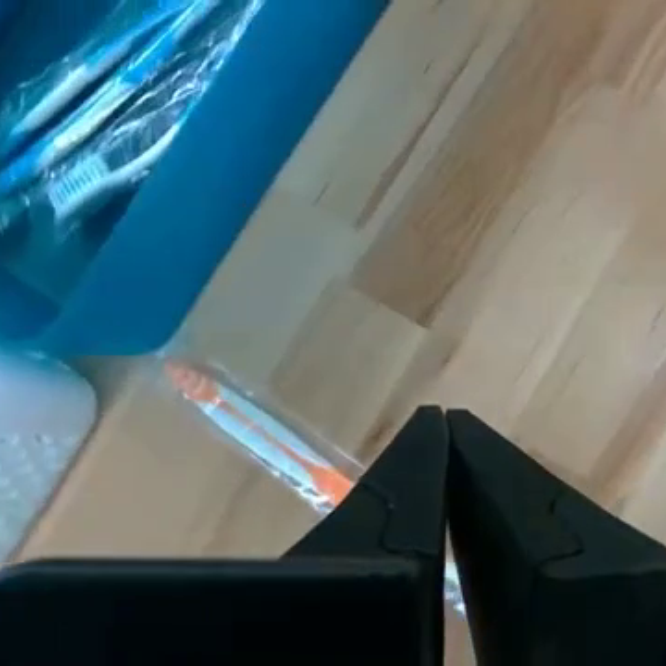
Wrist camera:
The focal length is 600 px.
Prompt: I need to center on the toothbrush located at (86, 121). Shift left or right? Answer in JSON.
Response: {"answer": "left"}

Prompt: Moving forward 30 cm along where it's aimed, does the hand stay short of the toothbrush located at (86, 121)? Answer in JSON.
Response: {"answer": false}

